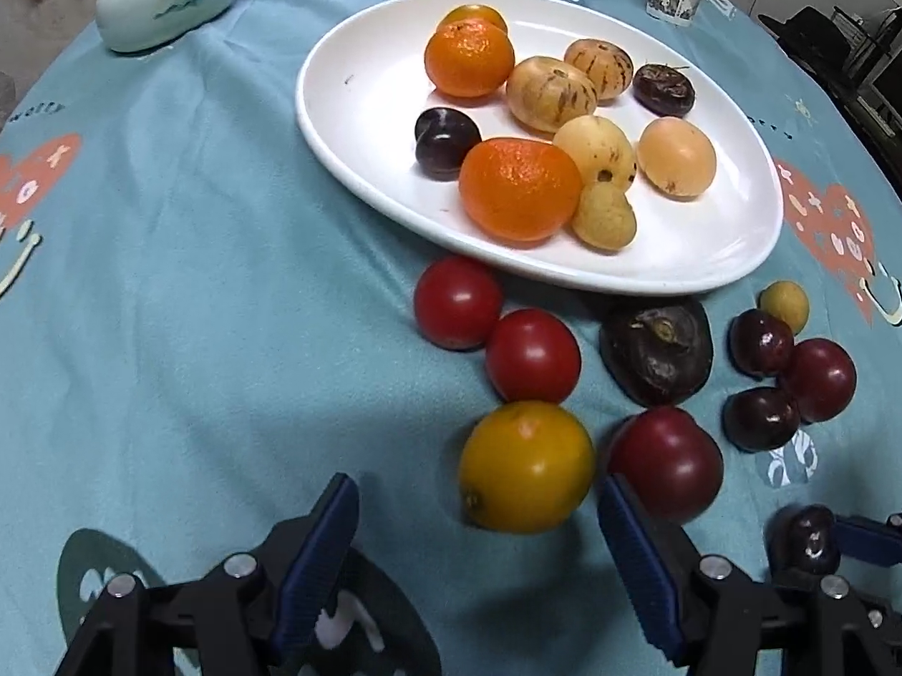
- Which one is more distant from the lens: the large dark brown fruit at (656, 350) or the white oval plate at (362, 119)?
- It's the white oval plate.
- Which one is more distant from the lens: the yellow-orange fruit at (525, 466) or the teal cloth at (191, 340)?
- It's the teal cloth.
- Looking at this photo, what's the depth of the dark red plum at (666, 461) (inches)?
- Somewhere near 4.7 inches.
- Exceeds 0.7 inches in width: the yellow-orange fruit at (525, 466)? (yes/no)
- yes
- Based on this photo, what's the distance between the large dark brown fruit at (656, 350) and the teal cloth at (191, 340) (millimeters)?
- ~167 millimeters
